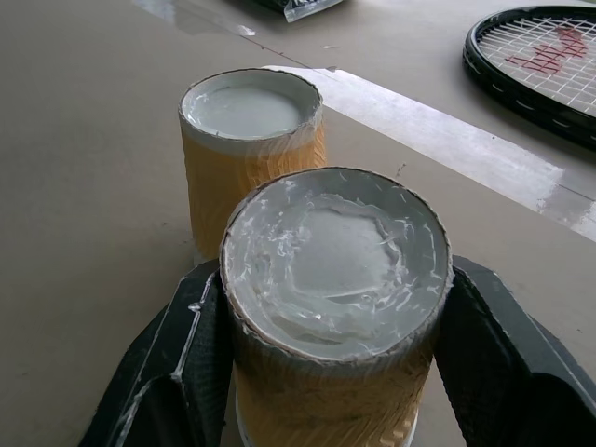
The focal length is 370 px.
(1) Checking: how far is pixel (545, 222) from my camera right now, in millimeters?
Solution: Roughly 196 millimeters from the viewpoint.
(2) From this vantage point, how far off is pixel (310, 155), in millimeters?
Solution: Close to 127 millimeters.
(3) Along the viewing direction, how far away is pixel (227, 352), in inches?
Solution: Maybe 3.3 inches.
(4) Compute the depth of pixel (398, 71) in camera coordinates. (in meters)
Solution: Close to 0.303 meters.
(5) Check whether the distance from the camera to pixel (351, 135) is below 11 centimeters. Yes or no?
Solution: no
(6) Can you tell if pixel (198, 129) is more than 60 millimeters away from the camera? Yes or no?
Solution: yes
